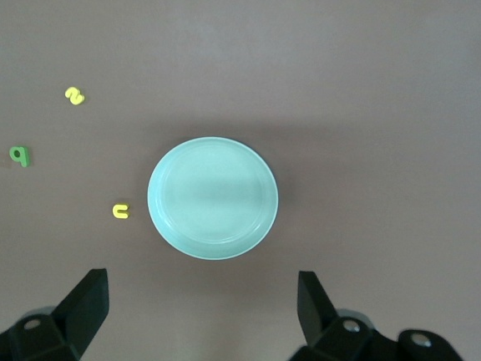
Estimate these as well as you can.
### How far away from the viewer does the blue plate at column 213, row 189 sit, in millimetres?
507 millimetres

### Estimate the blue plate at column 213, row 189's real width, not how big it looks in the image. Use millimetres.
197 millimetres

